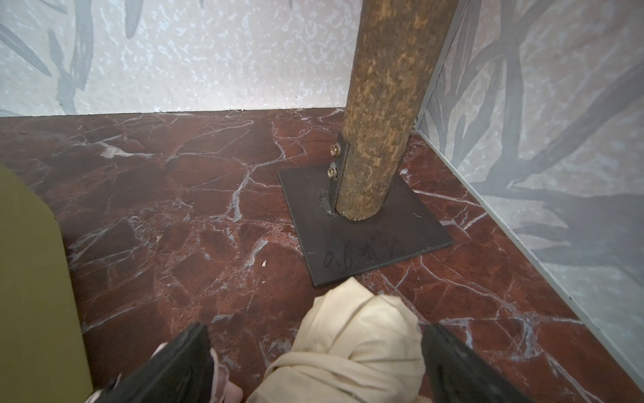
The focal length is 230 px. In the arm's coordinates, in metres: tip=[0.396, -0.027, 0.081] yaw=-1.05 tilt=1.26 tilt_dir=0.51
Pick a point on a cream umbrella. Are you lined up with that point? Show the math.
Cream umbrella: pixel (356, 341)
Spot straight below the gripper: (314, 349)
Offset right in the picture ≈ 0.020 m
Offset up in the picture ≈ 0.001 m
Picture right, in the arm's axes = (cos(yaw), sin(yaw)) = (cos(-1.05), sin(-1.05)) = (0.498, -0.867)
Picture up, in the arm's axes = (-sin(yaw), cos(yaw)) = (0.867, 0.498)
Move = offset right * picture right + offset up * picture up = 0.020 * (0.498, -0.867) + 0.001 * (0.867, 0.498) = (0.011, -0.017) m
New position = tip + move = (0.396, -0.027) + (0.011, -0.017) = (0.407, -0.044) m
Distance to move = sqrt(0.011^2 + (-0.017)^2) = 0.02025 m
Lined up (within 0.02 m)? 0.02025 >= 0.02, so no
